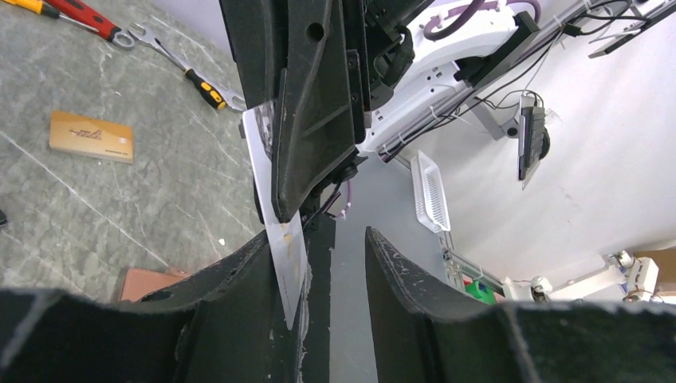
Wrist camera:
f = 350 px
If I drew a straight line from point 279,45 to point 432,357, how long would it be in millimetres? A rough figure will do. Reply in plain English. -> I'd say 138 mm.
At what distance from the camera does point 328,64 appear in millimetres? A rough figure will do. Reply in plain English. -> The camera is 166 mm from point 328,64.
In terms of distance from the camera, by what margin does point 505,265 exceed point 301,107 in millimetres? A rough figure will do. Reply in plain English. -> It's 1991 mm deeper.
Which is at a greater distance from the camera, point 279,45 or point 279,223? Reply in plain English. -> Point 279,45 sits farther back.
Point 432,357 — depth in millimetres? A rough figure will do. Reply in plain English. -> It's about 60 mm away.
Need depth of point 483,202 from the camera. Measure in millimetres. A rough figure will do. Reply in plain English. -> Point 483,202 sits about 1548 mm away.
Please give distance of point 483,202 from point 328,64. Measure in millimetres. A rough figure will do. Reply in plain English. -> My estimate is 1537 mm.
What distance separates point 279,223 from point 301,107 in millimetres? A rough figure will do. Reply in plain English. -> About 48 mm.
